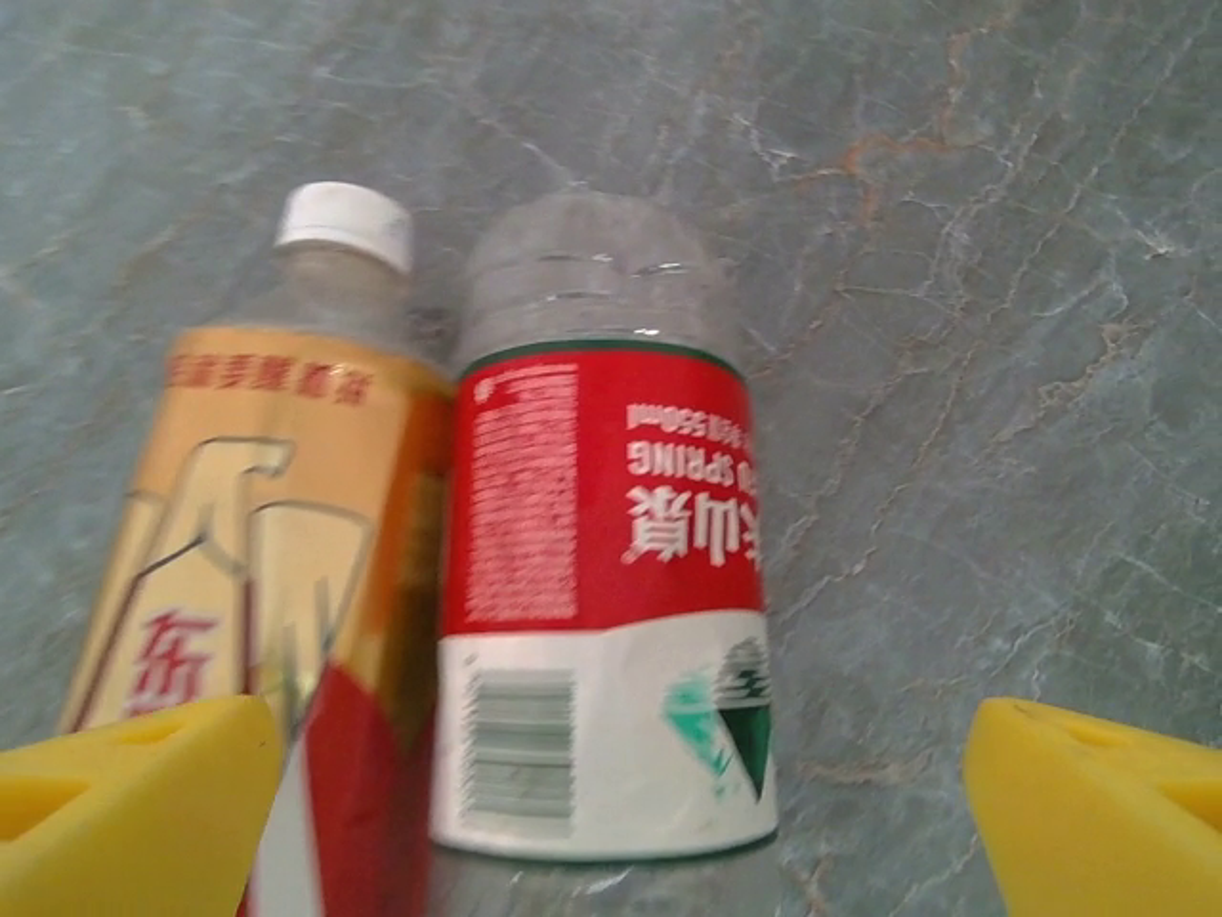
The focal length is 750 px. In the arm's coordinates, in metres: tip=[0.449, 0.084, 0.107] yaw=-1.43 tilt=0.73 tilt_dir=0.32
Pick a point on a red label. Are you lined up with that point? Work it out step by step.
Red label: at (602, 574)
Going straight down, the gripper lands at: (651, 714)
Error right in the picture ~ -0.009 m
Error up in the picture ~ 0.023 m
Picture right, in the arm's axes = (cos(yaw), sin(yaw)) = (cos(-1.43), sin(-1.43)) = (0.140, -0.990)
Picture up, in the arm's axes = (-sin(yaw), cos(yaw)) = (0.990, 0.140)
Move = error right * picture right + error up * picture up = -0.009 * (0.140, -0.990) + 0.023 * (0.990, 0.140) = (0.022, 0.012) m
Target = tip + move = (0.449, 0.084) + (0.022, 0.012) = (0.471, 0.096) m
Distance to move = sqrt(0.022**2 + 0.012**2) = 0.025 m
Lined up (within 0.02 m)? 0.025 >= 0.02, so no
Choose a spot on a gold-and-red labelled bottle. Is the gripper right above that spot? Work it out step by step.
Gold-and-red labelled bottle: at (268, 554)
Going straight down, the gripper lands at: (651, 714)
Error right in the picture ~ -0.069 m
Error up in the picture ~ 0.027 m
Picture right, in the arm's axes = (cos(yaw), sin(yaw)) = (cos(-1.43), sin(-1.43)) = (0.140, -0.990)
Picture up, in the arm's axes = (-sin(yaw), cos(yaw)) = (0.990, 0.140)
Move = error right * picture right + error up * picture up = -0.069 * (0.140, -0.990) + 0.027 * (0.990, 0.140) = (0.017, 0.072) m
Target = tip + move = (0.449, 0.084) + (0.017, 0.072) = (0.466, 0.156) m
Distance to move = sqrt(0.017**2 + 0.072**2) = 0.074 m
Lined up (within 0.02 m)? 0.074 >= 0.02, so no
